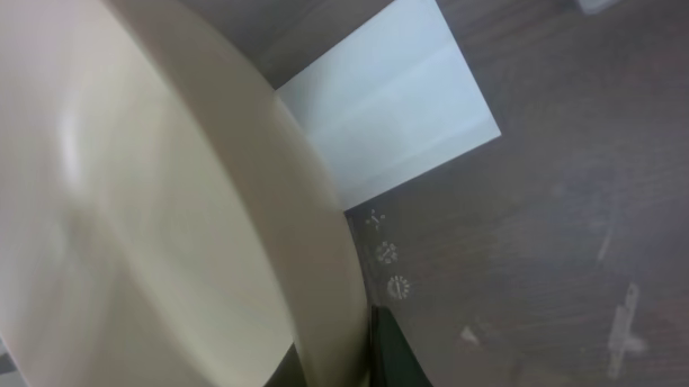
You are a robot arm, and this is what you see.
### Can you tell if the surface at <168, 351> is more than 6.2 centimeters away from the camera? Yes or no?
Yes

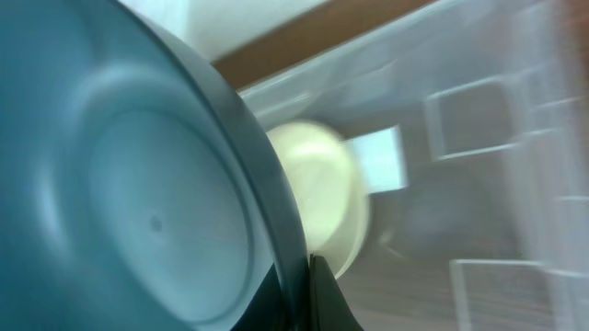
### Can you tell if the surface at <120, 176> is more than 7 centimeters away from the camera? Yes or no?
Yes

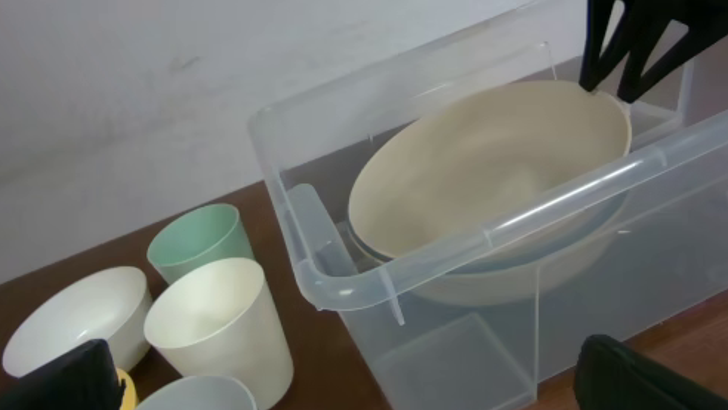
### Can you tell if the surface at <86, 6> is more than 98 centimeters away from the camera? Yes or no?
No

